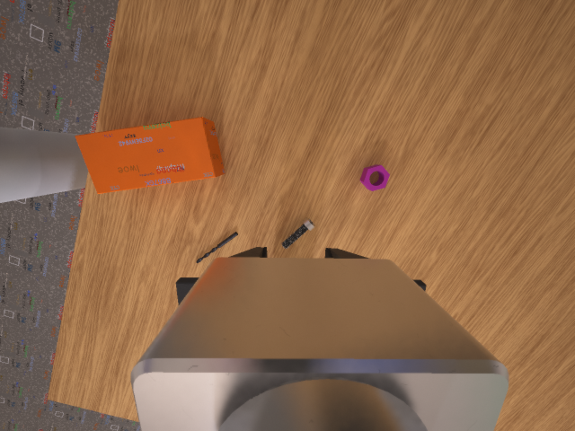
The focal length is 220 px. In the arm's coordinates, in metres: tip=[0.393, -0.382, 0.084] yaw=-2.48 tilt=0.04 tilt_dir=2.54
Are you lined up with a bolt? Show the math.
Bolt: pixel (298, 233)
Going straight down, the gripper lands at: (291, 219)
Gap right in the image ≈ 0.009 m
Gap up in the image ≈ -0.012 m
Image right, in the arm's axes = (cos(yaw), sin(yaw)) = (cos(-2.48), sin(-2.48)) = (-0.789, -0.614)
Image up, in the arm's axes = (-sin(yaw), cos(yaw)) = (0.614, -0.789)
Move = gap right × image right + gap up × image up = 0.009 × (-0.789, -0.614) + (-0.012) × (0.614, -0.789) = (-0.014, 0.004) m
Goal = tip + move = (0.393, -0.382) + (-0.014, 0.004) = (0.379, -0.378) m
Length of the move = √((-0.014)² + 0.004²) = 0.015 m
Lined up (within 0.02 m)? 0.015 < 0.02, so yes
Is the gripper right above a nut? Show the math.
Nut: pixel (380, 180)
Going straight down, the gripper lands at: (291, 219)
Gap right in the image ≈ 0.101 m
Gap up in the image ≈ 0.050 m
Image right, in the arm's axes = (cos(yaw), sin(yaw)) = (cos(-2.48), sin(-2.48)) = (-0.789, -0.614)
Image up, in the arm's axes = (-sin(yaw), cos(yaw)) = (0.614, -0.789)
Move = gap right × image right + gap up × image up = 0.101 × (-0.789, -0.614) + 0.050 × (0.614, -0.789) = (-0.049, -0.101) m
Goal = tip + move = (0.393, -0.382) + (-0.049, -0.101) = (0.344, -0.483) m
Length of the move = √((-0.049)² + (-0.101)²) = 0.112 m
Lined up (within 0.02 m)? 0.112 ≥ 0.02, so no
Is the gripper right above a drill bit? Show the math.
Drill bit: pixel (218, 246)
Going straight down, the gripper lands at: (291, 219)
Gap right in the image ≈ -0.088 m
Gap up in the image ≈ -0.034 m
Image right, in the arm's axes = (cos(yaw), sin(yaw)) = (cos(-2.48), sin(-2.48)) = (-0.789, -0.614)
Image up, in the arm's axes = (-sin(yaw), cos(yaw)) = (0.614, -0.789)
Move = gap right × image right + gap up × image up = -0.088 × (-0.789, -0.614) + (-0.034) × (0.614, -0.789) = (0.049, 0.081) m
Goal = tip + move = (0.393, -0.382) + (0.049, 0.081) = (0.442, -0.301) m
Length of the move = √(0.049² + 0.081²) = 0.095 m
Lined up (within 0.02 m)? 0.095 ≥ 0.02, so no
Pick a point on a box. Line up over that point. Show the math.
Box: pixel (152, 154)
Going straight down, the gripper lands at: (291, 219)
Gap right in the image ≈ -0.135 m
Gap up in the image ≈ 0.074 m
Image right, in the arm's axes = (cos(yaw), sin(yaw)) = (cos(-2.48), sin(-2.48)) = (-0.789, -0.614)
Image up, in the arm's axes = (-sin(yaw), cos(yaw)) = (0.614, -0.789)
Move = gap right × image right + gap up × image up = -0.135 × (-0.789, -0.614) + 0.074 × (0.614, -0.789) = (0.152, 0.025) m
Goal = tip + move = (0.393, -0.382) + (0.152, 0.025) = (0.545, -0.357) m
Length of the move = √(0.152² + 0.025²) = 0.154 m
Lined up already (within 0.02 m)? 0.154 ≥ 0.02, so no
